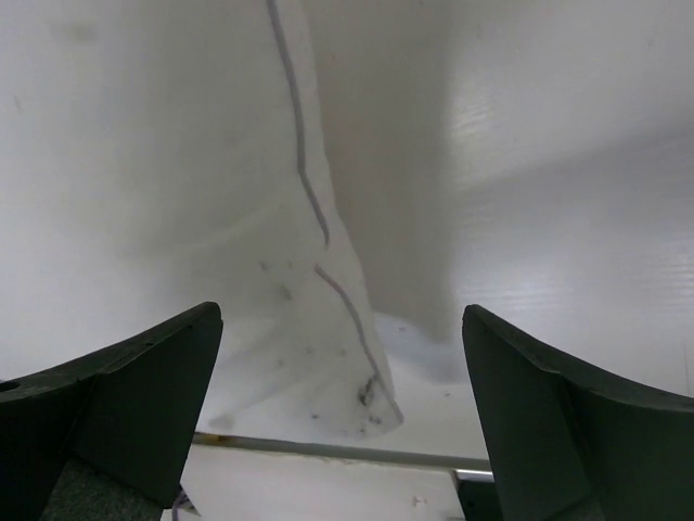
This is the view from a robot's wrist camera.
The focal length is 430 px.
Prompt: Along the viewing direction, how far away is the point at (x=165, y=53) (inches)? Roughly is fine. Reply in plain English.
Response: In this image, the depth of the point at (x=165, y=53) is roughly 12 in.

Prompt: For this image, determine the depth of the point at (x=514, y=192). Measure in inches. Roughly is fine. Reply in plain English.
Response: Relative to the camera, the point at (x=514, y=192) sits at a depth of 10 in.

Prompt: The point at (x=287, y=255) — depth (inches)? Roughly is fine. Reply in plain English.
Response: The camera depth at the point at (x=287, y=255) is 13 in.

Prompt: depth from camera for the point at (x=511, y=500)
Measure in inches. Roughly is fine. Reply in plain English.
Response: Looking through the camera, the point at (x=511, y=500) is about 4 in away.

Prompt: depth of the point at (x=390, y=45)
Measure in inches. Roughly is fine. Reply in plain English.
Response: Measured from the camera, the point at (x=390, y=45) is 10 in away.

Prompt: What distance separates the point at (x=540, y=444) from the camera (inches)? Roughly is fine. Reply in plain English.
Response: From where the picture was taken, the point at (x=540, y=444) is about 3 in away.

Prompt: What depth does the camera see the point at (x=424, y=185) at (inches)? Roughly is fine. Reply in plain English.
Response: From the lens, the point at (x=424, y=185) is about 11 in away.

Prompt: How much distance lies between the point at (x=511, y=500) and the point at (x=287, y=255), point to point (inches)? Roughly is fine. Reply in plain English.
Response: The Euclidean distance from the point at (x=511, y=500) to the point at (x=287, y=255) measures 10 in.

